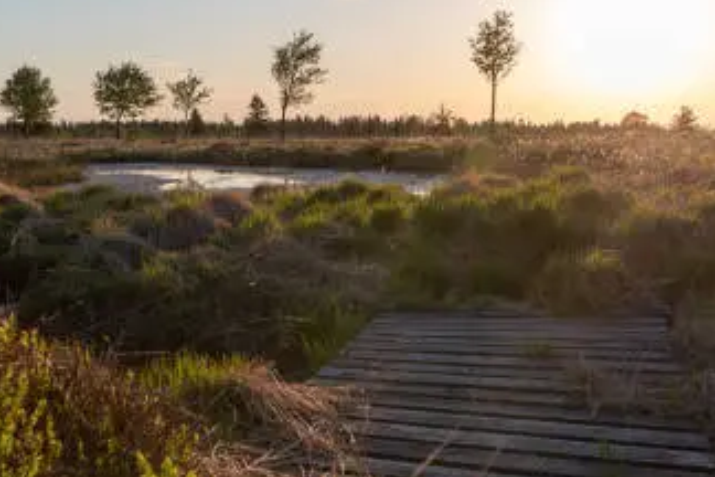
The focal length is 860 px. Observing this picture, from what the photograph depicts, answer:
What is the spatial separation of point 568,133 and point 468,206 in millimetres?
33896

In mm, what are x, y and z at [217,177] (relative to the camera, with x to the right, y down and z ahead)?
(-4544, -1943, 28043)

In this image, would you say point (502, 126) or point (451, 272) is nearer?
point (451, 272)

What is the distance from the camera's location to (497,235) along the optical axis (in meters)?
9.50

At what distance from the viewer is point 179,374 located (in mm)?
4779

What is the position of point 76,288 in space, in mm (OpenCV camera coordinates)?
(-2679, 473, 8117)

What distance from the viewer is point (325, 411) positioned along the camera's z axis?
445 cm

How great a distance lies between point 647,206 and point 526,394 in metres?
4.74

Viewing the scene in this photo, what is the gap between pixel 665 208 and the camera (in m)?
9.06

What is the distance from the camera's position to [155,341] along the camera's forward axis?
7033 mm

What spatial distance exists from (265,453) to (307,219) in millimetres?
7446

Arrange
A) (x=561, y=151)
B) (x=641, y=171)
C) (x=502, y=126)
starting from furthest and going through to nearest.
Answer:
1. (x=502, y=126)
2. (x=561, y=151)
3. (x=641, y=171)

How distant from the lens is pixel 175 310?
7245mm

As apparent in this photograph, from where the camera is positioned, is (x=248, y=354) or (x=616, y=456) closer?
(x=616, y=456)

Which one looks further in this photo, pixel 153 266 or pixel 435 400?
pixel 153 266

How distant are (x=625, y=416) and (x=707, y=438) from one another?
464mm

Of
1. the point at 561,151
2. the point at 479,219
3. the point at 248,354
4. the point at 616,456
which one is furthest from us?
the point at 561,151

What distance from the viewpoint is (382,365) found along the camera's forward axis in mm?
5711

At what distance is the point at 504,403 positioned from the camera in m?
4.93

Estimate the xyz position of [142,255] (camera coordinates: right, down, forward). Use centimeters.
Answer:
(-236, 18, 942)

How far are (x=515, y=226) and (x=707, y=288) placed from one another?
2512 millimetres

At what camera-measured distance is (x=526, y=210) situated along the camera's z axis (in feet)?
31.4

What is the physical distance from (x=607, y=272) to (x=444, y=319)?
4.68 feet
